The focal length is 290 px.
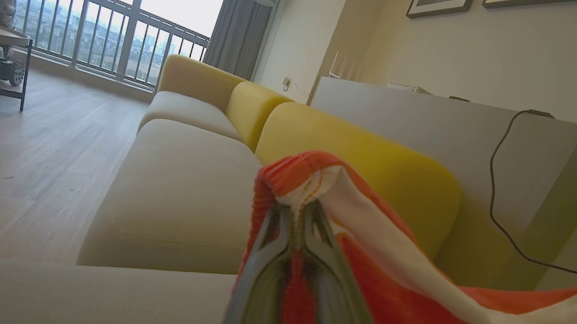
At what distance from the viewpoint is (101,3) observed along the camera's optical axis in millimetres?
3291

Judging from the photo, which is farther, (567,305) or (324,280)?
(567,305)

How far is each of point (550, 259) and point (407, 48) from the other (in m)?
1.30

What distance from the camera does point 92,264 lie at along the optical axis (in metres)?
0.57

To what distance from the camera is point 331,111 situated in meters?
1.74

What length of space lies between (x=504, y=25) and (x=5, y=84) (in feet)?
10.54

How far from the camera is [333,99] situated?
5.724ft

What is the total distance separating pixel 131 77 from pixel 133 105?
650 mm

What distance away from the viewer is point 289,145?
1.34m

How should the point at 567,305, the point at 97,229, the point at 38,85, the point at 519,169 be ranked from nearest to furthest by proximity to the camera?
1. the point at 567,305
2. the point at 97,229
3. the point at 519,169
4. the point at 38,85

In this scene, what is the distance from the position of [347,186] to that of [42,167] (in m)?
1.70

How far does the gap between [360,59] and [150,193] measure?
5.822ft

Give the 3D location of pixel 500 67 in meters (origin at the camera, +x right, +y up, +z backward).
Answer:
(0.853, 0.381, -1.150)

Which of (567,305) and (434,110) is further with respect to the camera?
(434,110)

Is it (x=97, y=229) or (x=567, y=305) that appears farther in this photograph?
(x=97, y=229)

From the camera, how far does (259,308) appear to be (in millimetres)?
63

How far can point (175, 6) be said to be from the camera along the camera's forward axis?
353.8 cm

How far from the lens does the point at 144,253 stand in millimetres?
585

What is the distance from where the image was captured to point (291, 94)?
7.706ft

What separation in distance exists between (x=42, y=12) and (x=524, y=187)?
4374mm

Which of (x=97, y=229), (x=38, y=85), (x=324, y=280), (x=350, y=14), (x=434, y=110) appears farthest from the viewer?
(x=38, y=85)

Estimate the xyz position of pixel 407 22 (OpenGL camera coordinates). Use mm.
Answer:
(707, 825, -1731)

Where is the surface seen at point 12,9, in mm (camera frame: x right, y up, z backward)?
(-2051, 1139, -2146)
